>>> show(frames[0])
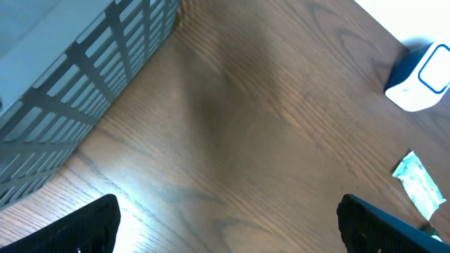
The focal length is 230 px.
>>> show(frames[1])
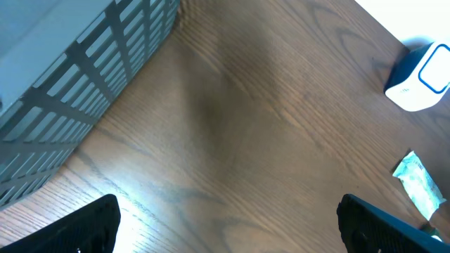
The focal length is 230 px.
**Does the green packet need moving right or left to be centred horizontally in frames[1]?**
Left

